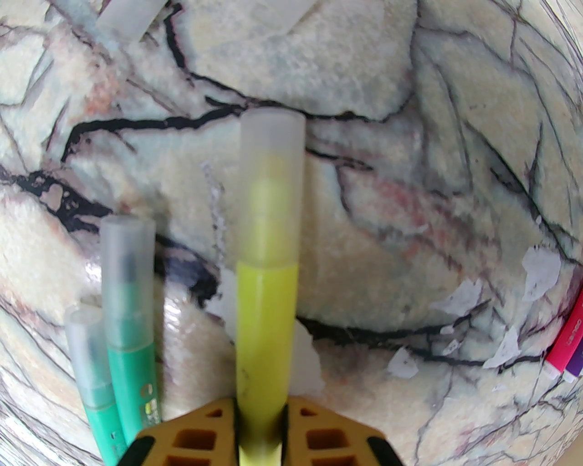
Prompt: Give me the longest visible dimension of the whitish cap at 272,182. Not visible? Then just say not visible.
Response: 0.038 meters

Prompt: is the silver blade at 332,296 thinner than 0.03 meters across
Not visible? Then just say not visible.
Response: not visible

